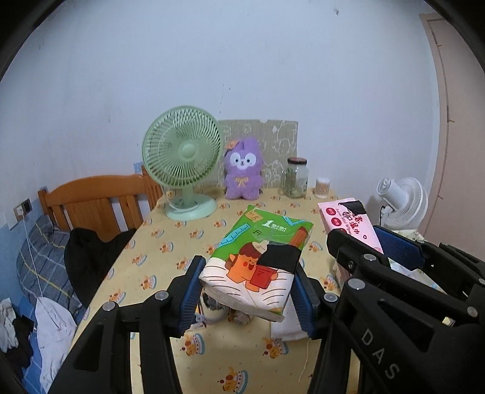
Compared with panning left, does panning the camera right carry less or more chance of the pink pack blocking the middle of the view?
more

Would it be incorrect to say the green desk fan sits farther from the lens than the pink pack?
no

Wedging a spacer between the pink pack and the purple plush rabbit, should it be placed just right or left of the pink pack in the image?
left

Turn the image upside down: which of the pink pack or the green desk fan would now appear lower?
the green desk fan

Starting at the camera, which would the arm touch after the shorter straight move, the purple plush rabbit or the pink pack?
the pink pack

